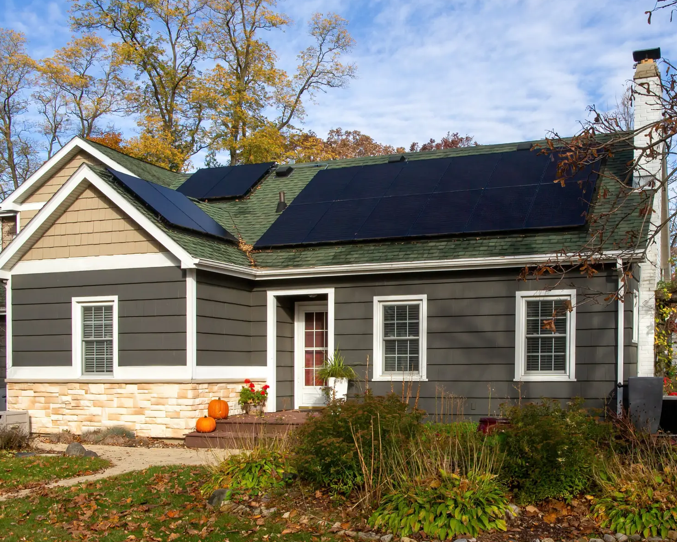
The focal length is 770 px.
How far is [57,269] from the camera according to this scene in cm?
1434

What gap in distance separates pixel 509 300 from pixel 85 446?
7438 millimetres

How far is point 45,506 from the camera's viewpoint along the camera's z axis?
842 centimetres

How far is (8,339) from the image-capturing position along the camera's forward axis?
14.7 meters

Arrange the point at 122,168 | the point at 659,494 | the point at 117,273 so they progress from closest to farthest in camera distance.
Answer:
the point at 659,494 < the point at 117,273 < the point at 122,168

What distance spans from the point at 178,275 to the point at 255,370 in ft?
8.21

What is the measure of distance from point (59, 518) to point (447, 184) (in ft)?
32.1

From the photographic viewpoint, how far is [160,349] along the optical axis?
43.7ft

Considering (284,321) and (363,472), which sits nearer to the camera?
(363,472)

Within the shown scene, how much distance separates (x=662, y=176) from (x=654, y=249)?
178cm

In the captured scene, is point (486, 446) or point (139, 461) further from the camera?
point (139, 461)

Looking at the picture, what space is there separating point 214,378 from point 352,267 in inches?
122

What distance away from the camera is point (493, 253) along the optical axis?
12.8 m

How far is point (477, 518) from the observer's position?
23.1 feet

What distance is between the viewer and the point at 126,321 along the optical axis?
13.7 m

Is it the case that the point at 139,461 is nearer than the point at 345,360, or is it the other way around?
the point at 139,461

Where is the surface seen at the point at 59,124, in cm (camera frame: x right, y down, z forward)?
(-1142, -599, 3156)

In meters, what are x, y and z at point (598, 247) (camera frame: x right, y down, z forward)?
(2.02, -0.18, 5.99)

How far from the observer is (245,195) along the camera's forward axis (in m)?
17.4

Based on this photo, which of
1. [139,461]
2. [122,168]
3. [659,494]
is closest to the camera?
[659,494]

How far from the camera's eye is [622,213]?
12.6 meters

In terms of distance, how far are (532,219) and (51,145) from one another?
24.0 meters

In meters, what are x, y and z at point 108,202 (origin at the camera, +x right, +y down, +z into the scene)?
(-4.15, -1.23, 13.96)
